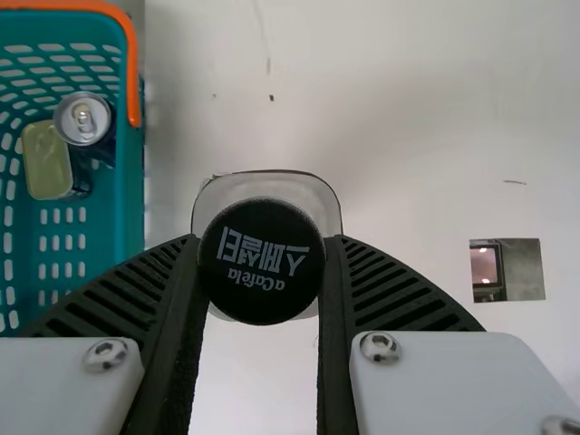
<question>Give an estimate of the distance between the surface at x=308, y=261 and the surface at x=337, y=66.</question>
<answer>309 mm</answer>
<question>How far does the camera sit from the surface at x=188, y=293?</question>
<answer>94 mm</answer>
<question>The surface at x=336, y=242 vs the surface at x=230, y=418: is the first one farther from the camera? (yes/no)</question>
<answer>no</answer>
